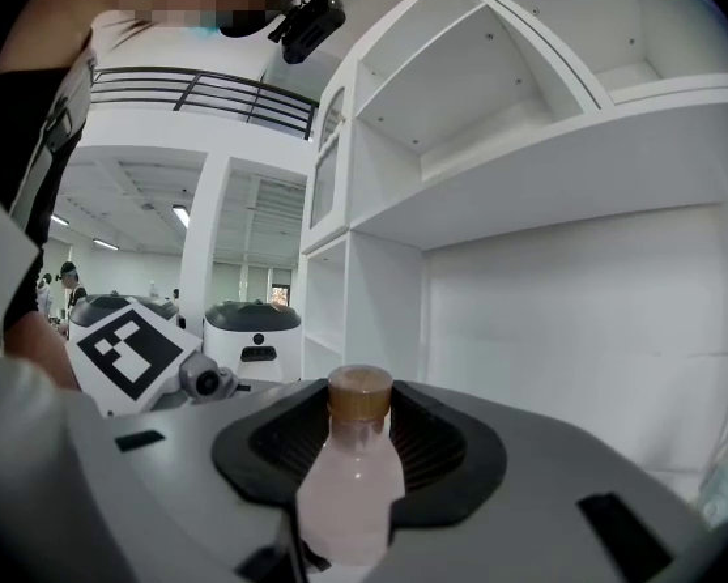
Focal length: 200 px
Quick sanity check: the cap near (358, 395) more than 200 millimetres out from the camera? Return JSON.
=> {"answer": false}
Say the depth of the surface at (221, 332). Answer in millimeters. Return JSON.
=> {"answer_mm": 783}
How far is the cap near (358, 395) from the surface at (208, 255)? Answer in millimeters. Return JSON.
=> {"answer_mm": 1804}
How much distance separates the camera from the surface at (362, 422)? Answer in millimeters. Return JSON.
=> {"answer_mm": 87}
